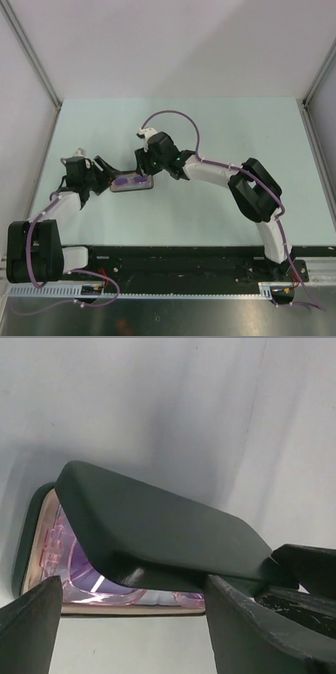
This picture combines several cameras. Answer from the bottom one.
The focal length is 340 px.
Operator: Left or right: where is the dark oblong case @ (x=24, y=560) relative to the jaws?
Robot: Left
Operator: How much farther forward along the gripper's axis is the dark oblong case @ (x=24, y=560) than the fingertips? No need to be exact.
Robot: 0.02 m
